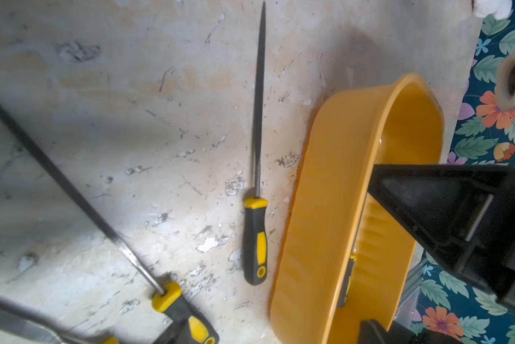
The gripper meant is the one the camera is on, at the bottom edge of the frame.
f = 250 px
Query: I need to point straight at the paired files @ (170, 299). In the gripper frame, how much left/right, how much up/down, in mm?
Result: Left: 62 millimeters, down: 27 millimeters
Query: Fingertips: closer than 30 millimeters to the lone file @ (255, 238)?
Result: No
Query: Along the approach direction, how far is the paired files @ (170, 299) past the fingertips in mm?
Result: Around 38 millimeters
